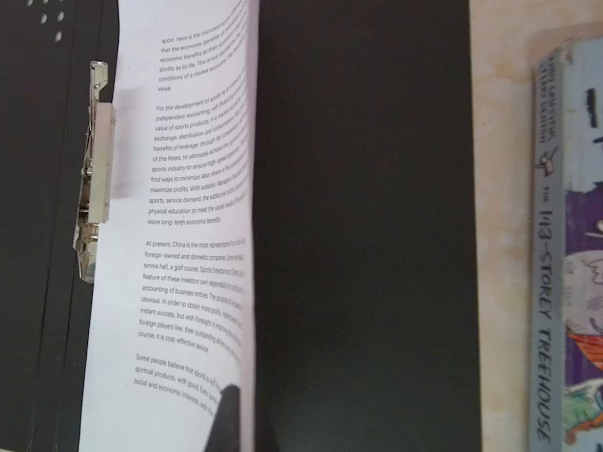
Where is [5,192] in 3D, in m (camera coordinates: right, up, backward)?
(-0.210, 0.022, -0.197)

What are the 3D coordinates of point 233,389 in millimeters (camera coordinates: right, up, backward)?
(-19, -42, -88)

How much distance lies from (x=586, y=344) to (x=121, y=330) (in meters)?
0.227

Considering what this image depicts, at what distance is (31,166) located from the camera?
19.8 centimetres

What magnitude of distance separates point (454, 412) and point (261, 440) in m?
0.140

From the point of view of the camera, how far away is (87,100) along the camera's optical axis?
20.1cm

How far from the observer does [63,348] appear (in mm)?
186

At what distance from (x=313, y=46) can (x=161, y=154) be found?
0.367 feet

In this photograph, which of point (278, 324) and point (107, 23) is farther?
point (107, 23)

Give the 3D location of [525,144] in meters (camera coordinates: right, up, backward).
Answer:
(0.112, 0.040, -0.193)

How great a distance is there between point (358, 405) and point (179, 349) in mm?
100

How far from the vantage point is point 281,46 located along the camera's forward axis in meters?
0.200

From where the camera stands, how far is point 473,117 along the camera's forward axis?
7.59 inches

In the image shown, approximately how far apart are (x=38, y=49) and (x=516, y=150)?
1.026ft

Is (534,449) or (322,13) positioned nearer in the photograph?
(534,449)

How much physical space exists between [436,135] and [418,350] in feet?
0.348

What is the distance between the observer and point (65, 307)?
189 millimetres

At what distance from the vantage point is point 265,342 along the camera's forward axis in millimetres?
184

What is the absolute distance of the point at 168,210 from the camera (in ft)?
0.623

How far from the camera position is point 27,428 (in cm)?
18.2
